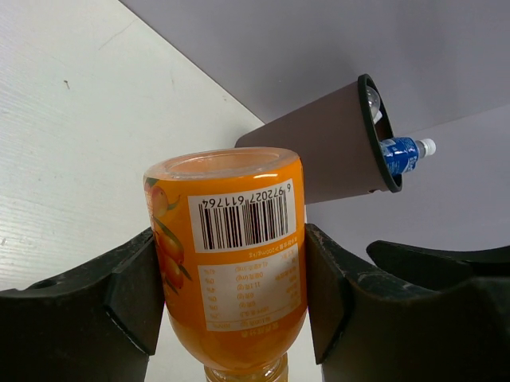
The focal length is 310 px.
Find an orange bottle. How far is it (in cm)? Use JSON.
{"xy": [227, 207], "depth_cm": 9.8}
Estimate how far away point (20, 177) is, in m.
0.277
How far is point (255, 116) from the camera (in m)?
0.672
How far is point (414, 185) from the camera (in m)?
0.715
